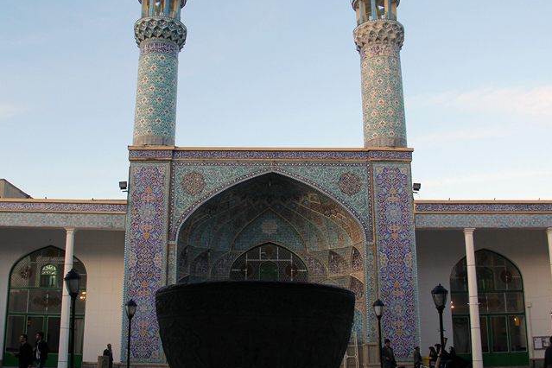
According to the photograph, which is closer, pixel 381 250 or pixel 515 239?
pixel 381 250

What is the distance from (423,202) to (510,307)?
16.4 ft

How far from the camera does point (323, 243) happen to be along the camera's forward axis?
18.8 metres

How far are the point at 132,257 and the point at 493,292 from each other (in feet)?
37.8

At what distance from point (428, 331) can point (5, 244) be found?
45.2 feet

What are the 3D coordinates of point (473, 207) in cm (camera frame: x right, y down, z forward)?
(585, 70, 1791)

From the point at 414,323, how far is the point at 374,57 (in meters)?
8.28

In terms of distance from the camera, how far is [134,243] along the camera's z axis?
16.6 m

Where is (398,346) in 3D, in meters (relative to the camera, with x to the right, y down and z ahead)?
(3.27, 4.35, 16.10)

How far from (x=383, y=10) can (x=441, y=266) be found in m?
8.58

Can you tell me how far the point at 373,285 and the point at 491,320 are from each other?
17.5ft

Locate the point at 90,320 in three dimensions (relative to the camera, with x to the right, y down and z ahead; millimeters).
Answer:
(-5831, 4271, 18756)

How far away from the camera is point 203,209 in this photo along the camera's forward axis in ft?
57.8

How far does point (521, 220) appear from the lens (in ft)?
59.2

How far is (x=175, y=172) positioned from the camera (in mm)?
17293

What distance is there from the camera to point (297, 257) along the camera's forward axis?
19.1m

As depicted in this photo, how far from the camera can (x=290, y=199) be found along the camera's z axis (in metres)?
18.4

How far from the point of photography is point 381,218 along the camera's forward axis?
17.1 m

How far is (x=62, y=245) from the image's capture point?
19327 millimetres
